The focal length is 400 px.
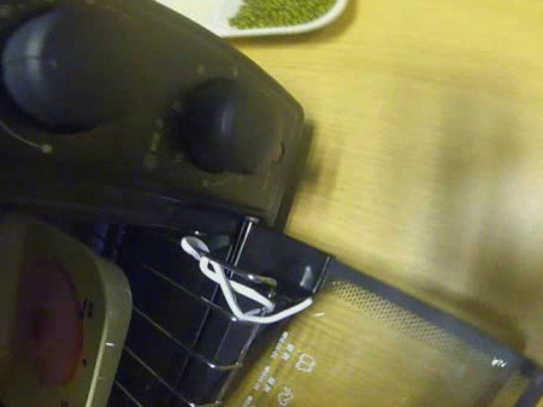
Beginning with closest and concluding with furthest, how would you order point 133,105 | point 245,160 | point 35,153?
point 35,153 < point 133,105 < point 245,160

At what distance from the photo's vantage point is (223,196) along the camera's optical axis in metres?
0.15

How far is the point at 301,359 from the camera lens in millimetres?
160

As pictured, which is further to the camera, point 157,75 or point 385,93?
point 385,93

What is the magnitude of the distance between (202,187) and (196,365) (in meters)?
0.08

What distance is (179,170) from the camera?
0.405 ft

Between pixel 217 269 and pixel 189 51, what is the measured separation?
8.8cm

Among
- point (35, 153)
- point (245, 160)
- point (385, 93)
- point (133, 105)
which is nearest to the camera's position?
point (35, 153)

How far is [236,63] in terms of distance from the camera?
5.39 inches

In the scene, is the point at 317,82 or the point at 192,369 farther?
the point at 317,82

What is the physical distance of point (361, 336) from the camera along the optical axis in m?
0.15

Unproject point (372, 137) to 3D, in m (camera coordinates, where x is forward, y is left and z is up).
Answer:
(0.194, -0.055, 0.039)

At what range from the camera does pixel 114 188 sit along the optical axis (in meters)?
0.10

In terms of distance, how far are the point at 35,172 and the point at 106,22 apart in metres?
0.05

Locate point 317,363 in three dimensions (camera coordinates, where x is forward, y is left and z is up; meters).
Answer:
(0.158, -0.025, -0.075)

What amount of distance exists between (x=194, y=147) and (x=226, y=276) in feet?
0.18

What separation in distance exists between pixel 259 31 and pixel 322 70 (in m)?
0.04

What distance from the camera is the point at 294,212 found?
0.691 feet

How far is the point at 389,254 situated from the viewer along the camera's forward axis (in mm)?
183

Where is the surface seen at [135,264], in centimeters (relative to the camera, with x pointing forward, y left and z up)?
(16.8, 6.3, -3.2)

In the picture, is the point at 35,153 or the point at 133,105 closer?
the point at 35,153

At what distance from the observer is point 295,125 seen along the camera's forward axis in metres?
0.18

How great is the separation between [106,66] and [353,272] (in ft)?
0.38
